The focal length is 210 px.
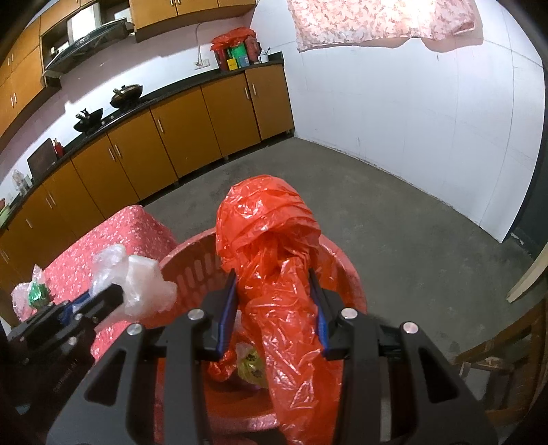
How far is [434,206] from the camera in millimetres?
899

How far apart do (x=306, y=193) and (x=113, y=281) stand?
3.799 feet

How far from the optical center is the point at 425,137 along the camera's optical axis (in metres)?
0.827

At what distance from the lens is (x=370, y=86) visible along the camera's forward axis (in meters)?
0.948

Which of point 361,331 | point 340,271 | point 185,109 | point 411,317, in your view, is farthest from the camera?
point 185,109

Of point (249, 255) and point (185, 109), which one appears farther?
point (185, 109)

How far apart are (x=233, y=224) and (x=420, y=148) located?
1.214m

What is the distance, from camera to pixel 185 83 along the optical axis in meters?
1.593

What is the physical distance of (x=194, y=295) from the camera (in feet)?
1.038

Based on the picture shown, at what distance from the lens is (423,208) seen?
91.1 centimetres

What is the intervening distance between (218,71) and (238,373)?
2.344 meters

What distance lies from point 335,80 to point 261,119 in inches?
29.88

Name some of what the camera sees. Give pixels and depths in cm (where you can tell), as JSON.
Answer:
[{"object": "grey floor", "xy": [394, 223], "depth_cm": 89.1}, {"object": "black counter", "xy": [178, 87]}, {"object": "red bag", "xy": [229, 38]}]

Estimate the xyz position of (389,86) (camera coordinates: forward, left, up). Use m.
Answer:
(0.847, -0.641, 0.756)

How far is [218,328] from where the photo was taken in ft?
0.230

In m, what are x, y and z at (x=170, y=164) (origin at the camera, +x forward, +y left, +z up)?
(1.499, 0.820, 0.477)

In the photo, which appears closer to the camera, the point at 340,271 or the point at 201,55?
the point at 340,271

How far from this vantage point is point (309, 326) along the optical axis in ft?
0.279
